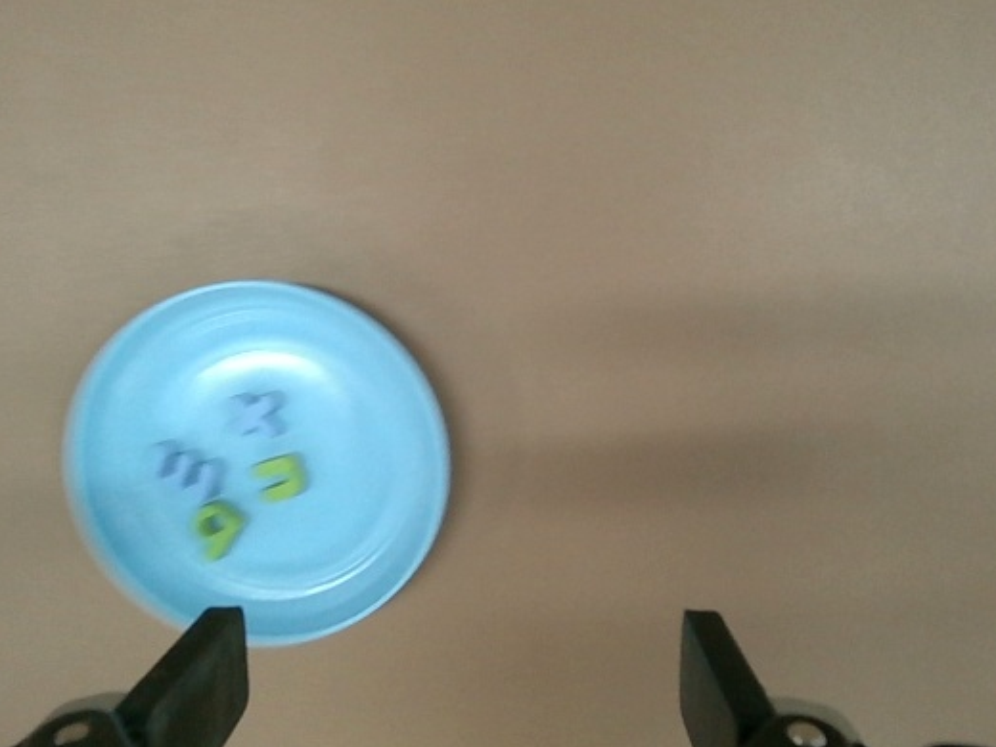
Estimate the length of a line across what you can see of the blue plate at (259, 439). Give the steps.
True span ≈ 20.0 cm
Edges: (72, 413), (445, 506)
Apparent span = √((445 − 72)² + (506 − 413)²) = 384 px
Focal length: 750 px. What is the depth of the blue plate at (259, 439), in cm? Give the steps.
Depth = focal length × true span ÷ apparent span = 750 × 20.0 ÷ 384 = 39.1 cm
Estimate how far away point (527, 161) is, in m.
0.399
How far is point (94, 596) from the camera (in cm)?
42.6
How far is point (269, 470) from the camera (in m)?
0.409
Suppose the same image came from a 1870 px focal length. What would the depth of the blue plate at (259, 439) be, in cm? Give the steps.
Depth = focal length × true span ÷ apparent span = 1870 × 20.0 ÷ 384 = 97.4 cm
